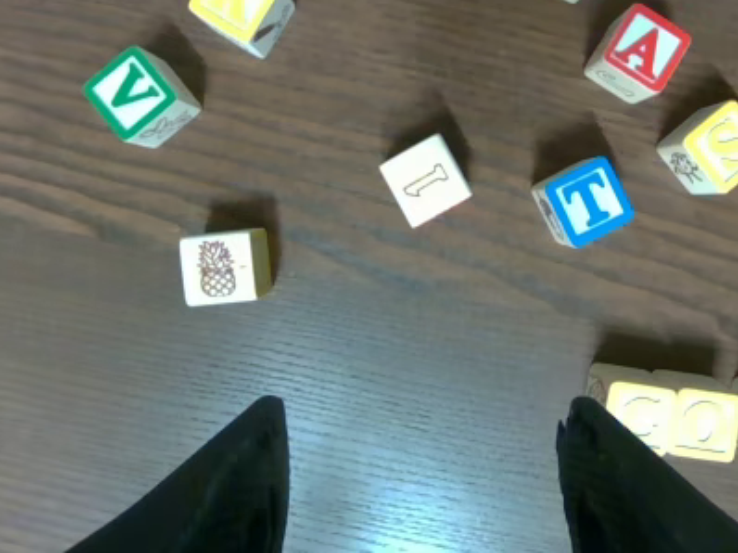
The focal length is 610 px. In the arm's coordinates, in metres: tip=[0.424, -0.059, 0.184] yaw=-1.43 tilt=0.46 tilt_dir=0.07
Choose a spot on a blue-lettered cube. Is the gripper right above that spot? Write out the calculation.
Blue-lettered cube: pixel (583, 199)
Going straight down, the gripper lands at: (401, 290)
Error right in the picture ≈ 0.077 m
Error up in the picture ≈ 0.043 m
Picture right, in the arm's axes = (cos(yaw), sin(yaw)) = (cos(-1.43), sin(-1.43)) = (0.140, -0.990)
Picture up, in the arm's axes = (-sin(yaw), cos(yaw)) = (0.990, 0.140)
Move = error right × picture right + error up × picture up = 0.077 × (0.140, -0.990) + 0.043 × (0.990, 0.140) = (0.053, -0.070) m
Goal = tip + move = (0.424, -0.059) + (0.053, -0.070) = (0.477, -0.129) m
Length of the move = √(0.053² + (-0.070)²) = 0.088 m
Lined up (within 0.02 m)? 0.088 ≥ 0.02, so no
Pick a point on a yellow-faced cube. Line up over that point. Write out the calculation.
Yellow-faced cube: pixel (240, 2)
Going straight down, the gripper lands at: (401, 290)
Error right in the picture ≈ -0.069 m
Error up in the picture ≈ 0.123 m
Picture right, in the arm's axes = (cos(yaw), sin(yaw)) = (cos(-1.43), sin(-1.43)) = (0.140, -0.990)
Picture up, in the arm's axes = (-sin(yaw), cos(yaw)) = (0.990, 0.140)
Move = error right × picture right + error up × picture up = -0.069 × (0.140, -0.990) + 0.123 × (0.990, 0.140) = (0.112, 0.086) m
Goal = tip + move = (0.424, -0.059) + (0.112, 0.086) = (0.536, 0.027) m
Length of the move = √(0.112² + 0.086²) = 0.141 m
Already lined up (within 0.02 m)? 0.141 ≥ 0.02, so no
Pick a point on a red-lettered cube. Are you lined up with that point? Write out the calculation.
Red-lettered cube: pixel (640, 52)
Going straight down, the gripper lands at: (401, 290)
Error right in the picture ≈ 0.100 m
Error up in the picture ≈ 0.105 m
Picture right, in the arm's axes = (cos(yaw), sin(yaw)) = (cos(-1.43), sin(-1.43)) = (0.140, -0.990)
Picture up, in the arm's axes = (-sin(yaw), cos(yaw)) = (0.990, 0.140)
Move = error right × picture right + error up × picture up = 0.100 × (0.140, -0.990) + 0.105 × (0.990, 0.140) = (0.118, -0.084) m
Goal = tip + move = (0.424, -0.059) + (0.118, -0.084) = (0.542, -0.143) m
Length of the move = √(0.118² + (-0.084)²) = 0.145 m
Lined up (within 0.02 m)? 0.145 ≥ 0.02, so no
